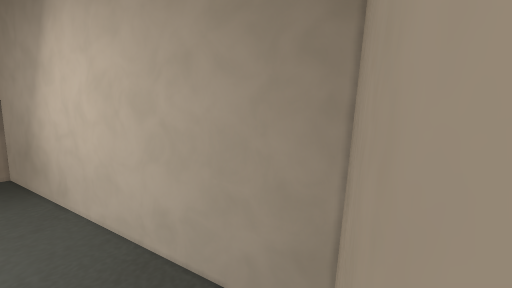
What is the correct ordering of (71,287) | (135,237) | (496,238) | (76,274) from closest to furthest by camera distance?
1. (496,238)
2. (71,287)
3. (76,274)
4. (135,237)

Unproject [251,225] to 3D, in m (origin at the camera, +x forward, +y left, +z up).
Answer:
(1.235, 0.029, -0.522)

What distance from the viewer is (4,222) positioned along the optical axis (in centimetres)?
203.9

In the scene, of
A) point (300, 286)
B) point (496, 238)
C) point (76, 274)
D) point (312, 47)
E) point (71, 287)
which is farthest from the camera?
point (76, 274)

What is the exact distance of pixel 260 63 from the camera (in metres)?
1.101

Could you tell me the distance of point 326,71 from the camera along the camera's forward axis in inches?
37.62

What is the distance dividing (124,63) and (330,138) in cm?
175.1

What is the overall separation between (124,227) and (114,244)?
152mm

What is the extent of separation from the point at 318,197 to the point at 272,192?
26.3 centimetres

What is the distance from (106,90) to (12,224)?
5.859 feet

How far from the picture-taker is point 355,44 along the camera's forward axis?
891mm

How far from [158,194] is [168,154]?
37.5cm

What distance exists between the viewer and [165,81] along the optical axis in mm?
1440

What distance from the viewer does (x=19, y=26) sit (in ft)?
8.084

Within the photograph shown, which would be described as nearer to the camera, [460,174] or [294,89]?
[460,174]

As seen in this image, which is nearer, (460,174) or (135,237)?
(460,174)

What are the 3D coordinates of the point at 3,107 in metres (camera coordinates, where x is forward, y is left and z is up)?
(3.012, 3.949, 0.571)

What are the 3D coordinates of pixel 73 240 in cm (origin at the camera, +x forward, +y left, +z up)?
(181.1, 171.6, -90.7)

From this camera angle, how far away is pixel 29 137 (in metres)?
2.677

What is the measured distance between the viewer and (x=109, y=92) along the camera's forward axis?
176.0 cm

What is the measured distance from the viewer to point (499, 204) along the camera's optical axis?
2.5 cm

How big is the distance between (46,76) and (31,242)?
1823 millimetres
